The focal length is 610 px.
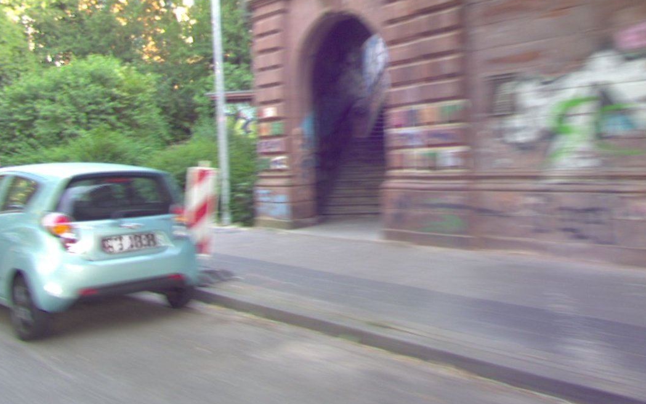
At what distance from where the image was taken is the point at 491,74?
7.79 m

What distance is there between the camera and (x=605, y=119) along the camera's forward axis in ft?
21.8

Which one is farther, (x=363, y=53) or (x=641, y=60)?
(x=363, y=53)

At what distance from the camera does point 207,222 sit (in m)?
7.61

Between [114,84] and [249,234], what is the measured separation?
12287 millimetres

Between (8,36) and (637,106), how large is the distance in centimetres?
2408

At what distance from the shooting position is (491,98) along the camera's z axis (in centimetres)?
777

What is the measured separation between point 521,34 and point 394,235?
11.2 ft

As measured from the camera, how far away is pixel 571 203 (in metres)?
6.94

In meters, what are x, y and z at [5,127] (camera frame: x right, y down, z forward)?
(-10.62, -2.49, 22.48)

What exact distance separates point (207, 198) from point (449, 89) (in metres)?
3.40

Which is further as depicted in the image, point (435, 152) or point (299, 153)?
point (299, 153)

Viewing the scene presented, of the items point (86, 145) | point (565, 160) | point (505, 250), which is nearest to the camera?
point (565, 160)

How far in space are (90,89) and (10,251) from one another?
15.7 m

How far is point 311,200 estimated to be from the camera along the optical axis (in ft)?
37.8

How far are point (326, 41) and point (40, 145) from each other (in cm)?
1301

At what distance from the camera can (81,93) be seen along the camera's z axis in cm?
2028

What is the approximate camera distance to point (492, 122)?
7853mm

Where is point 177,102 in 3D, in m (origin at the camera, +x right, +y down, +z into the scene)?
(-7.03, -4.79, 31.28)

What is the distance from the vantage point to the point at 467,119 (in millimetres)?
8005

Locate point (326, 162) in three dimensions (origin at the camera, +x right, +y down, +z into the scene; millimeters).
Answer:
(104, -820, 13122)

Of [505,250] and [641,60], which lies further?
[505,250]

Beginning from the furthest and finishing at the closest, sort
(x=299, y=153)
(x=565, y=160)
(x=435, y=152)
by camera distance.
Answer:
(x=299, y=153) > (x=435, y=152) > (x=565, y=160)
